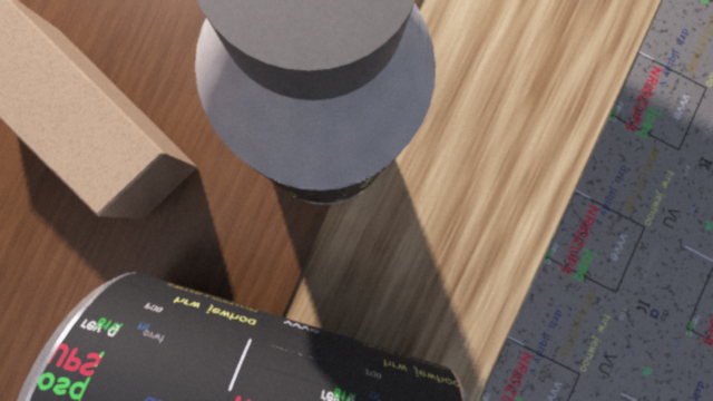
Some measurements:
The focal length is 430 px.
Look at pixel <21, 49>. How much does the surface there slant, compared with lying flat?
roughly 0°
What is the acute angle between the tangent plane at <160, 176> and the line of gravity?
roughly 0°
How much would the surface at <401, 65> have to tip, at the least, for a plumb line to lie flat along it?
roughly 28°
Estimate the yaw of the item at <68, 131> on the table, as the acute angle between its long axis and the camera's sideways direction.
roughly 45°
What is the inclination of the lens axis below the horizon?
roughly 85°
